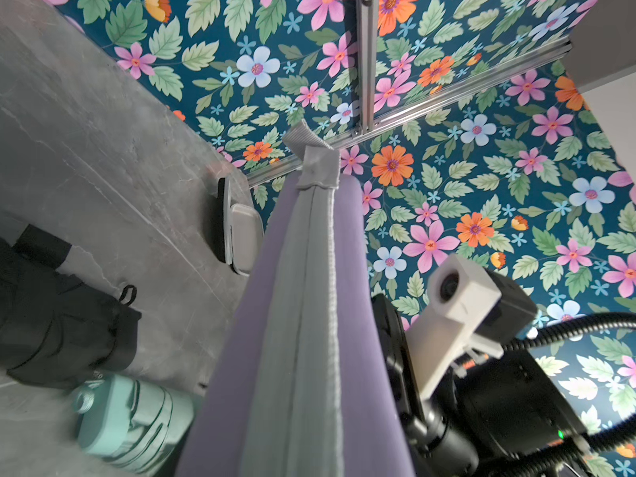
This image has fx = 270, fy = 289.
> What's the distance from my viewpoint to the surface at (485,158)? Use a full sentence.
From the lens, the surface at (485,158) is about 79 cm away.
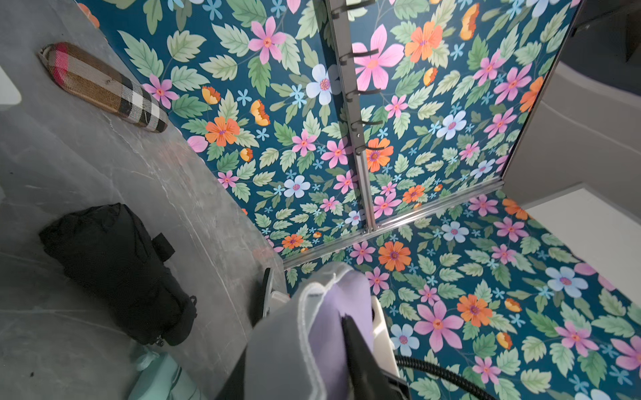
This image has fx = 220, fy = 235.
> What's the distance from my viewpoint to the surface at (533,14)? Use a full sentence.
From the lens, the surface at (533,14) is about 50 cm away.
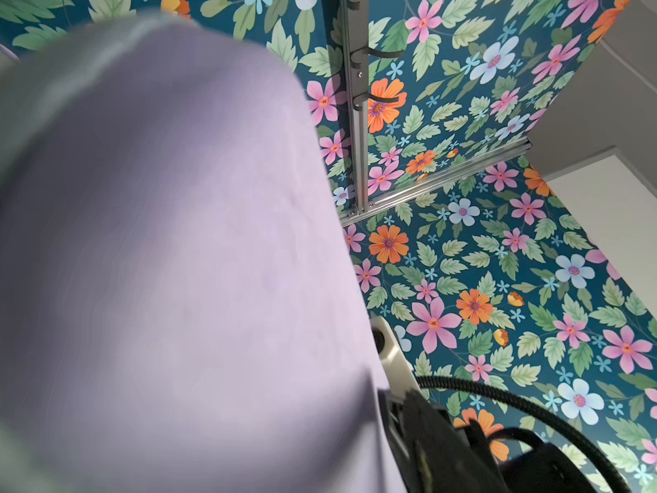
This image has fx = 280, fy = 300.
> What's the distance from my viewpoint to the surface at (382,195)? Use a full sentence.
From the lens, the surface at (382,195) is about 87 cm away.
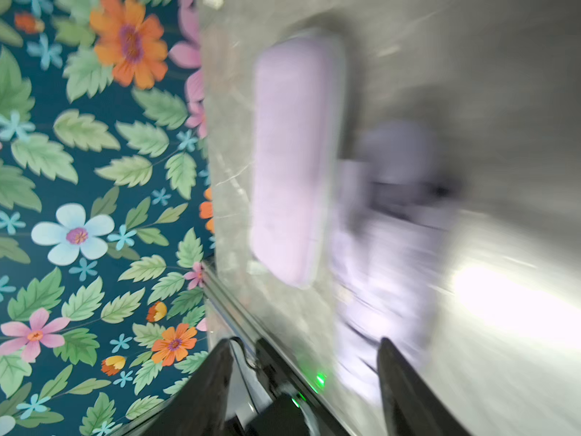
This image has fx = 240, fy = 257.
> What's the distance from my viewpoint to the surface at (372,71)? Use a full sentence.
From the lens, the surface at (372,71) is about 16 cm away.
